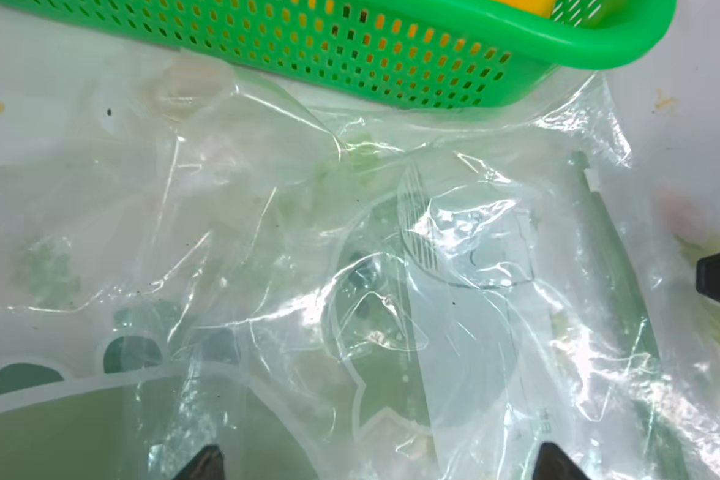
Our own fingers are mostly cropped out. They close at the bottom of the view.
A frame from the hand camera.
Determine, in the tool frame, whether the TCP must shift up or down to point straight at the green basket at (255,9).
In gripper coordinates, the vertical direction toward the green basket at (255,9) is up.

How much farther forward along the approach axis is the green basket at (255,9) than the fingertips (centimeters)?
Depth-wise, along the approach, the green basket at (255,9) lies in front of the fingers by 14.4 cm.

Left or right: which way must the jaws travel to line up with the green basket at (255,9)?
Compared with the jaws, the green basket at (255,9) is off to the left.

